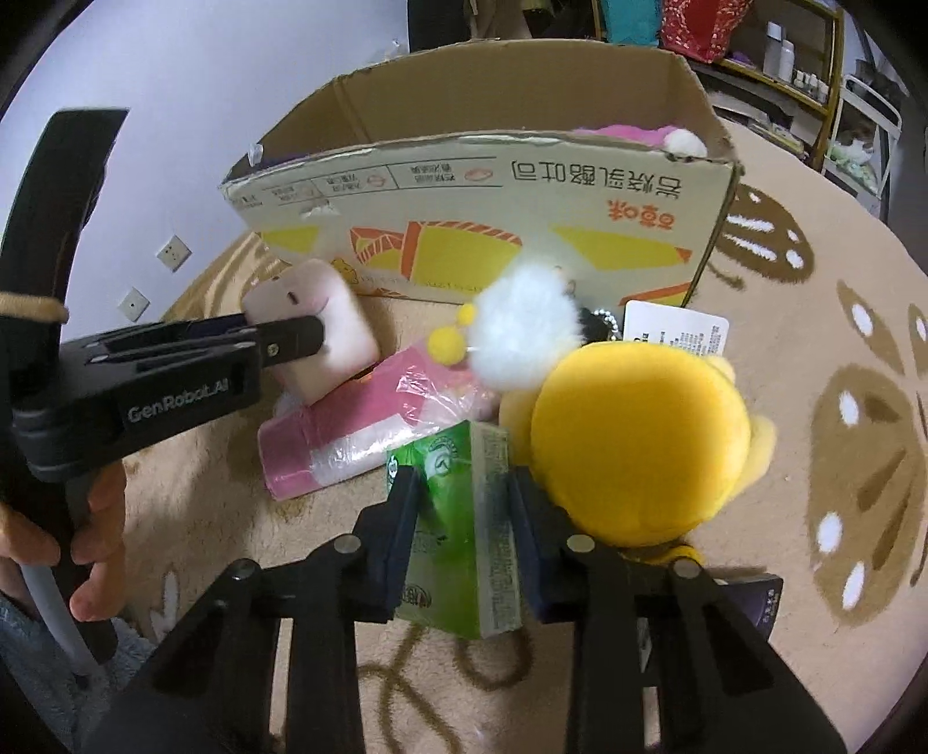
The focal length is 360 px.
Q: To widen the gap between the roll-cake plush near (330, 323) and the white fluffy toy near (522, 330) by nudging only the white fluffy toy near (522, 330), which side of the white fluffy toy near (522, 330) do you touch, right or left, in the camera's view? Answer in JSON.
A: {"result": "left"}
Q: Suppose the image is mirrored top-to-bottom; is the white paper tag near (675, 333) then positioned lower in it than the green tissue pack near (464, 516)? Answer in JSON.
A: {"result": "yes"}
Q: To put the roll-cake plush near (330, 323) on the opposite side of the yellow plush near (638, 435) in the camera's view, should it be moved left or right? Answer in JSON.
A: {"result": "right"}
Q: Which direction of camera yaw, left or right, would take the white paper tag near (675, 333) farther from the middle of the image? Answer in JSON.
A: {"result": "left"}
